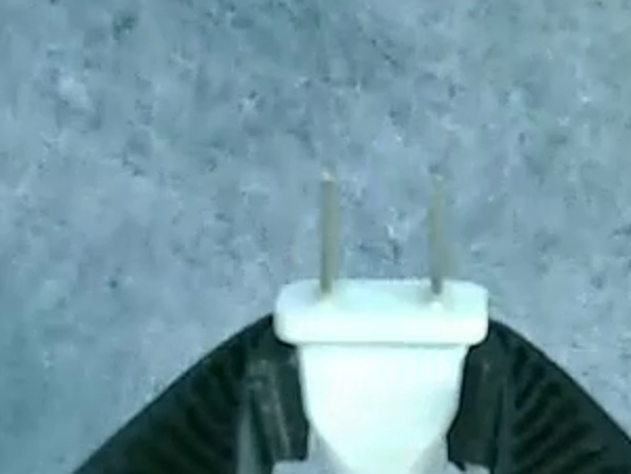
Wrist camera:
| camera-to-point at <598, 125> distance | 16.5 cm. |
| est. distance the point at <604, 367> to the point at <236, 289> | 7.3 cm. |
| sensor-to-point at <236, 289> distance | 18.0 cm. |
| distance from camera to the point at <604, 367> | 18.3 cm. |
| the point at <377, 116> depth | 16.6 cm. |
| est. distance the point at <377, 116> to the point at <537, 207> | 3.4 cm. |
